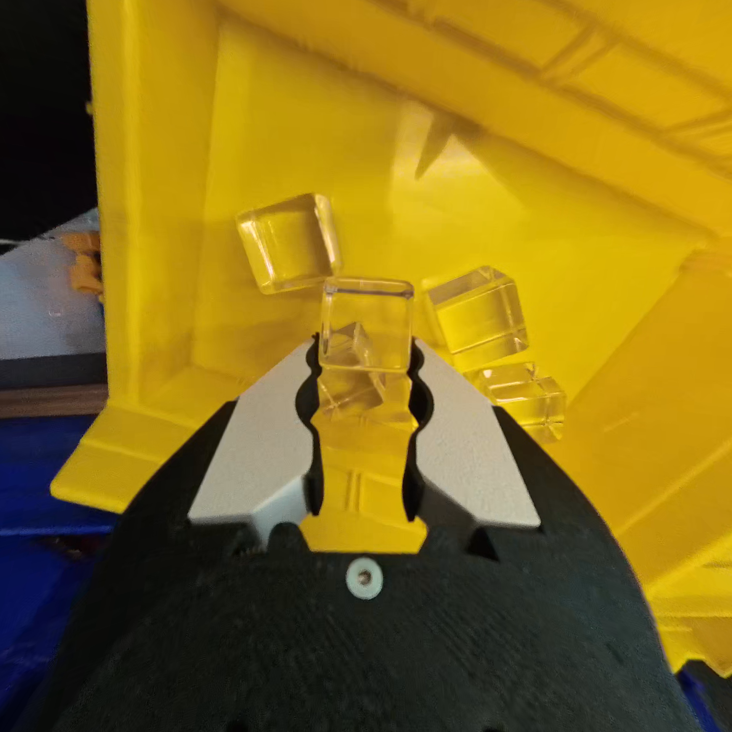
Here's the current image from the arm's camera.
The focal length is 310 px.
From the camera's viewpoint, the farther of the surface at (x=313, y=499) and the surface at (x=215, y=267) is the surface at (x=215, y=267).
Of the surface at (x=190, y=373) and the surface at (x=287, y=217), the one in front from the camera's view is the surface at (x=287, y=217).
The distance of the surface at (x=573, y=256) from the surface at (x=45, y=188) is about 0.293 m.
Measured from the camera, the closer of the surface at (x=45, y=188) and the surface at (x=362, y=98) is the surface at (x=362, y=98).
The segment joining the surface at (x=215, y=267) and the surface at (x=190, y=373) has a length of 0.074 m.
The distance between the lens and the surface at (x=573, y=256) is 0.169 m.
